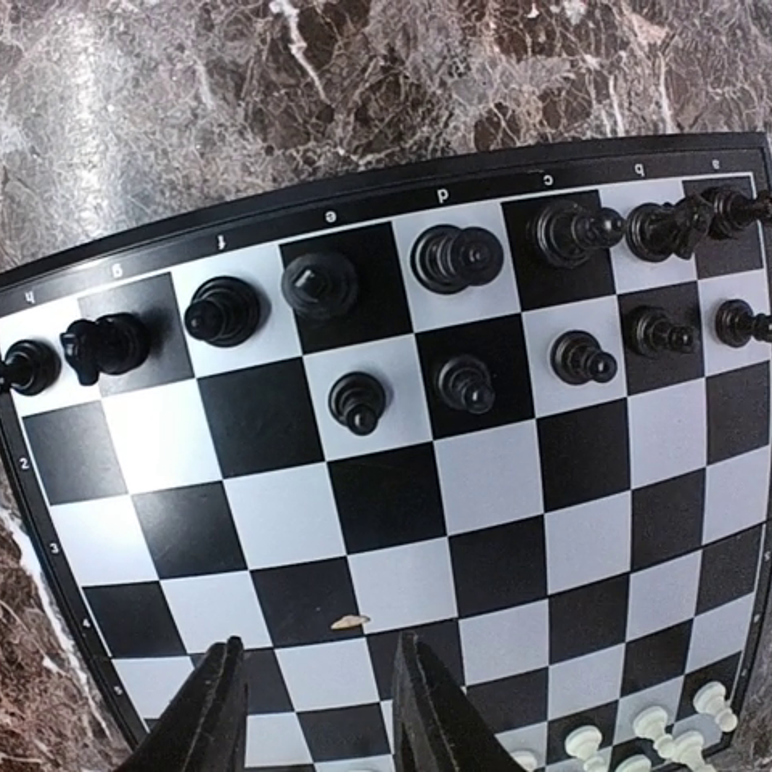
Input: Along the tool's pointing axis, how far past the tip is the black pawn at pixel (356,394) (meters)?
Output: Roughly 0.065 metres.
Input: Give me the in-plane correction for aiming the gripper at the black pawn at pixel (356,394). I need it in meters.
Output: 0.009 metres to the right, 0.024 metres up.
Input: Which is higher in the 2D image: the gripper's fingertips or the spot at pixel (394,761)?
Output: The gripper's fingertips.
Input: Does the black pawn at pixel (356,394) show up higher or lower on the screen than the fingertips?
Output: Higher.
